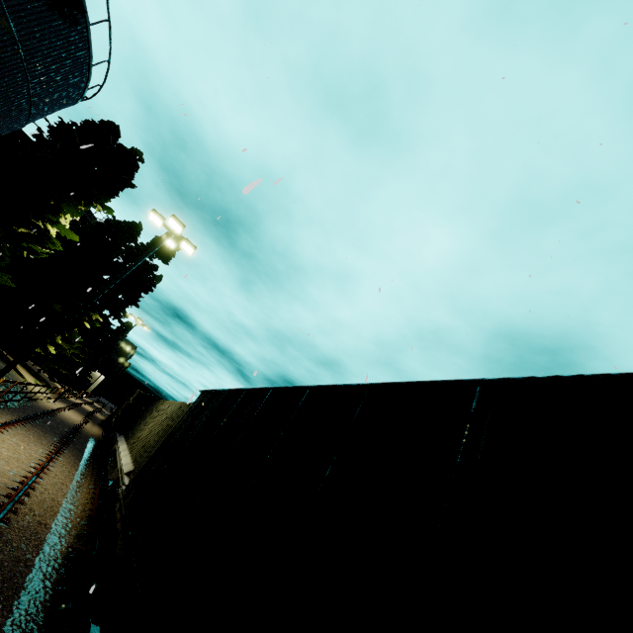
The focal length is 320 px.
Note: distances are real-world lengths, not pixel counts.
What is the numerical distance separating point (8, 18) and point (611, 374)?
18739 mm

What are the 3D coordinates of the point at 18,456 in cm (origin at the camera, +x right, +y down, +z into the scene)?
(-991, 465, 1052)

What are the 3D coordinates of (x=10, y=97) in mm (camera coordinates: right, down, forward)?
(-12672, -9069, 13102)

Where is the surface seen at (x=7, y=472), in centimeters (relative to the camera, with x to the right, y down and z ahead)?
(-865, 436, 886)

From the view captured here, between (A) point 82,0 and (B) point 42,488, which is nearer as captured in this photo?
(B) point 42,488

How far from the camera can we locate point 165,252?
32250mm

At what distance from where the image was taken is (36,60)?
12.7m

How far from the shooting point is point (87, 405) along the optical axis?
5066 cm

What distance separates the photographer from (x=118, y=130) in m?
25.2

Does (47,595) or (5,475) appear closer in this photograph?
(47,595)

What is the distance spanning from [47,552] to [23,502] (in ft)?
5.66

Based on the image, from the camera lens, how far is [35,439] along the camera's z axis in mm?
13602

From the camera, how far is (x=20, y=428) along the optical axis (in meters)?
13.7

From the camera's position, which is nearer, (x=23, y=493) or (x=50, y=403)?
(x=23, y=493)

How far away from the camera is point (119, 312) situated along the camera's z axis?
120 ft

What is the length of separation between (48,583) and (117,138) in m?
30.0

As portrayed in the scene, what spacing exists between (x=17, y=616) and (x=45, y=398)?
98.2ft

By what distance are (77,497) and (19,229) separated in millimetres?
8802

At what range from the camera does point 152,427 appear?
12.6m

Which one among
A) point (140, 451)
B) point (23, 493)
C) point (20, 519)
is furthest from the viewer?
point (140, 451)

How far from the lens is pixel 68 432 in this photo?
19.4 m

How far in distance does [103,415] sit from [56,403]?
25961 mm

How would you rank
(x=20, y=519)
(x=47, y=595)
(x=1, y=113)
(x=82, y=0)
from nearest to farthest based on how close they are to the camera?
(x=47, y=595), (x=20, y=519), (x=82, y=0), (x=1, y=113)
